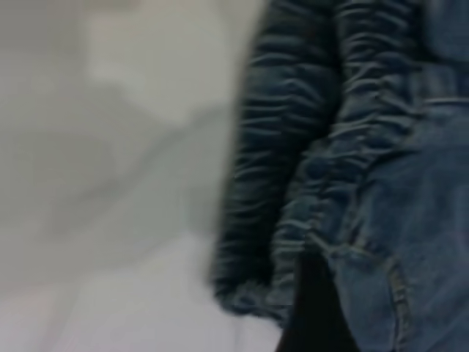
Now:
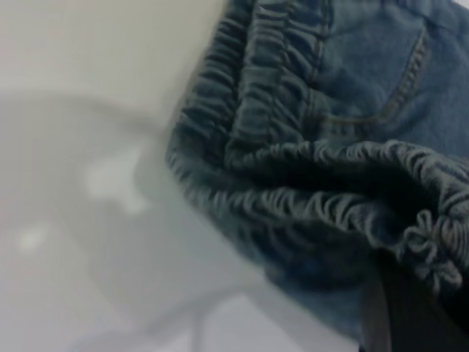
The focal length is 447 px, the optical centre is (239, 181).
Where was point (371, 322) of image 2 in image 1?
on the gripper
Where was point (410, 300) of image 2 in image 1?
on the gripper
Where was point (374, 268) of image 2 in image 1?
on the gripper
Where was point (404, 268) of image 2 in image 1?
on the gripper
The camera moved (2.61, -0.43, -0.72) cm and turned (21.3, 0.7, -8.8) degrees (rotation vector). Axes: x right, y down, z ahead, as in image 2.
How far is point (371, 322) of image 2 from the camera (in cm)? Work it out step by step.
In image 1: it moves with the camera, so can't triangulate
Depth ≈ 11.7 cm
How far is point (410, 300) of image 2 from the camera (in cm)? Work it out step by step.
In image 1: it moves with the camera, so can't triangulate
Depth ≈ 10.0 cm
